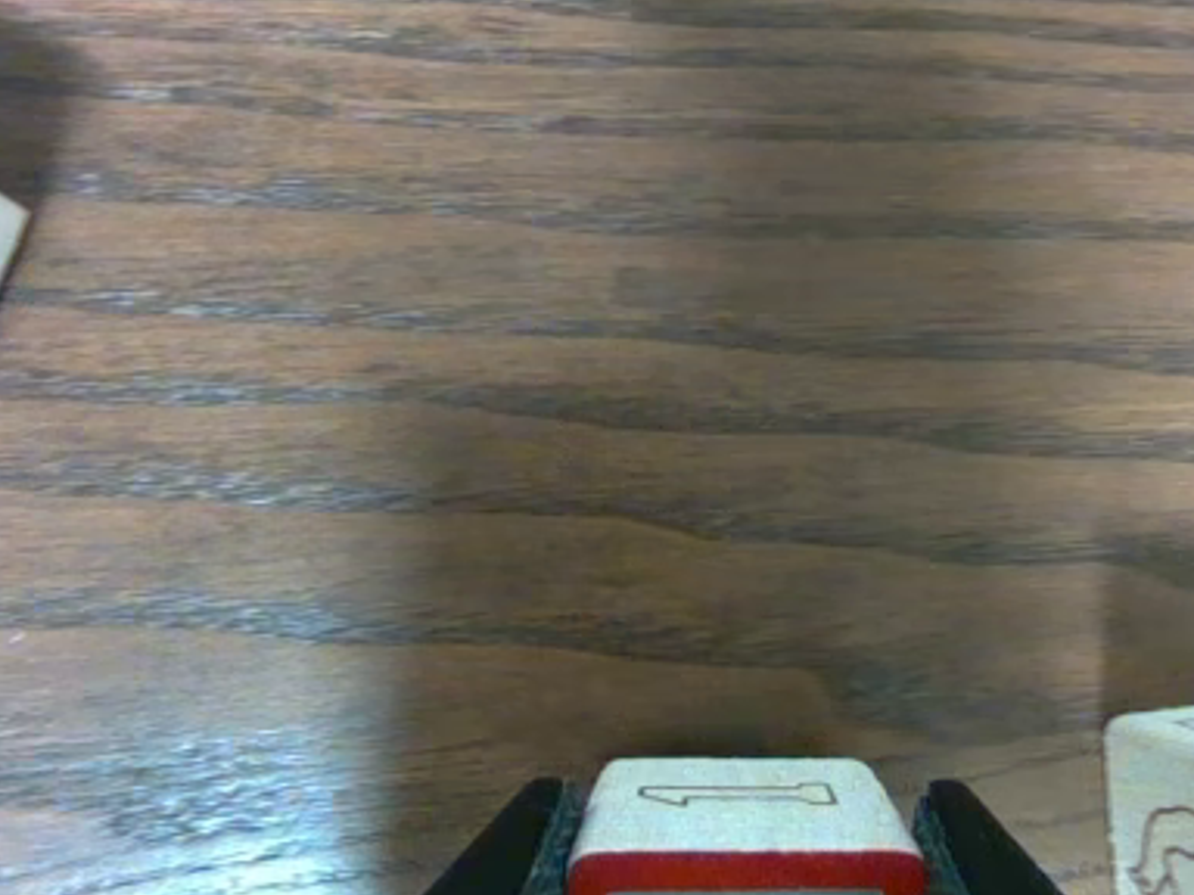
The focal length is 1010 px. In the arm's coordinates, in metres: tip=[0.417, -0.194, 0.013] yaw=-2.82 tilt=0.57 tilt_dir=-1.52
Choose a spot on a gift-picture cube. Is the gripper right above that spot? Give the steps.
Gift-picture cube: pixel (747, 865)
Spot straight below the gripper: (729, 833)
Gap right in the image ≈ -0.001 m
Gap up in the image ≈ 0.003 m
Image right, in the arm's axes = (cos(yaw), sin(yaw)) = (cos(-2.82), sin(-2.82)) = (-0.949, -0.316)
Image up, in the arm's axes = (-sin(yaw), cos(yaw)) = (0.316, -0.949)
Move = gap right · image right + gap up · image up = -0.001 · (-0.949, -0.316) + 0.003 · (0.316, -0.949) = (0.002, -0.003) m
New position = tip + move = (0.417, -0.194) + (0.002, -0.003) = (0.419, -0.197) m
Length of the move = √(0.002² + (-0.003)²) = 0.004 m
Lined up (within 0.02 m)? 0.004 < 0.02, so yes
